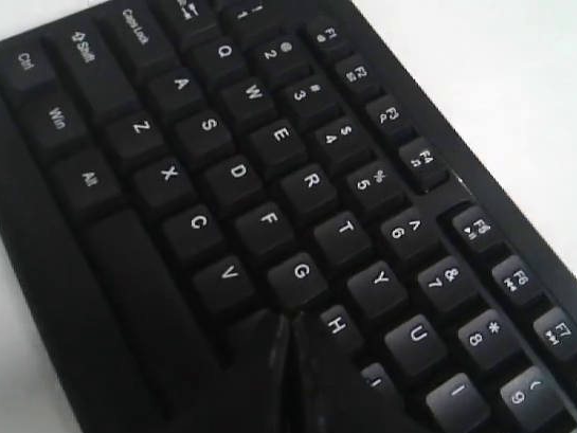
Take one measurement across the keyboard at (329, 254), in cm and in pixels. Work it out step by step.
True size: about 16.5 cm
Endpoints: (8, 254), (553, 254)
Size in pixels = 553 - 8 = 545 px
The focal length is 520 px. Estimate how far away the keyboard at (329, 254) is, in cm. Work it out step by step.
Distance = focal length * true size / size in pixels = 520 * 16.5 / 545 = 15.7 cm
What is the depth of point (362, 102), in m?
0.18
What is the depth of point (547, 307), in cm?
15.5
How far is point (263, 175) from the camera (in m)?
0.16
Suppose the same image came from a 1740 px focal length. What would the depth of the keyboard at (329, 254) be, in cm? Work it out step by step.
Distance = focal length * true size / size in pixels = 1740 * 16.5 / 545 = 52.7 cm
